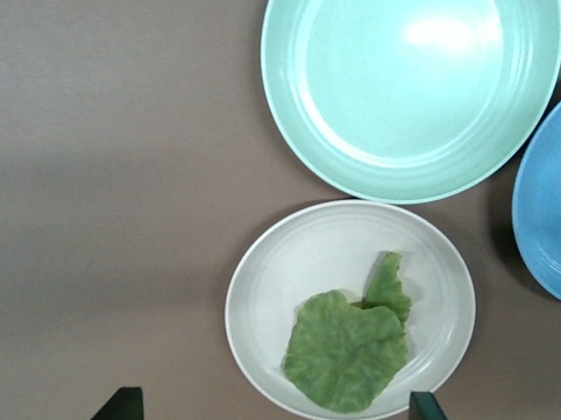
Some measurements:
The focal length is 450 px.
(1) Left or right: which lateral move takes the gripper away from the mint-green plate at (411, 69)? Return JSON.
Solution: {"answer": "left"}
(2) Would the fingertips overshoot the mint-green plate at (411, 69) if the gripper advanced 110 millimetres? Return JSON.
Solution: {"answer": false}
(3) The wrinkled green lettuce leaf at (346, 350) is the goal: which vertical direction on screen gets the mint-green plate at (411, 69) there? Return JSON.
Solution: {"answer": "down"}
